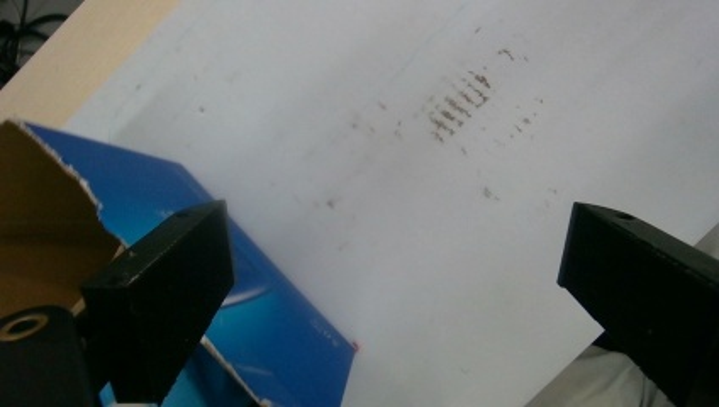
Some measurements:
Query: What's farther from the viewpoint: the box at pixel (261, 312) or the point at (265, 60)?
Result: point at (265, 60)
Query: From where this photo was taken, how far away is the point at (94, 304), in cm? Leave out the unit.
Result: 6.1
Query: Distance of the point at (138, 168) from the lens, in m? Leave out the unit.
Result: 0.271
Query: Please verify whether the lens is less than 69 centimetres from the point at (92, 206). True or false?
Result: True
